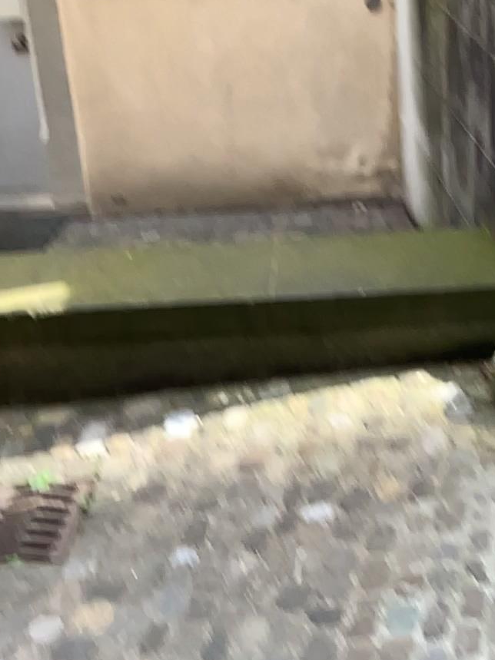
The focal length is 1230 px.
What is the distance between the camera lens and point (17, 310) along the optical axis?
392 cm

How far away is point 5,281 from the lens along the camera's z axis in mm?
3960

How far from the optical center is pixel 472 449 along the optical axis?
3.39m

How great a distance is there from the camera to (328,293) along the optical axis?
3861 millimetres

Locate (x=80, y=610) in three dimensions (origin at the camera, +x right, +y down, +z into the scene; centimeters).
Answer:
(-40, 67, 305)

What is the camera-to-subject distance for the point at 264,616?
293 centimetres

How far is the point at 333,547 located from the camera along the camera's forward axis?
3115 millimetres

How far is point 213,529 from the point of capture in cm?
326

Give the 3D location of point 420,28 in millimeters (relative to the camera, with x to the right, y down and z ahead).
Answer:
(579, -1006, 4045)

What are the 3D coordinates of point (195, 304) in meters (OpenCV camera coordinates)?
(-0.16, -0.08, 3.89)

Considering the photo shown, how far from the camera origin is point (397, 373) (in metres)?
3.79

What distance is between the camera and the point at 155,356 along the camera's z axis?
3.93m
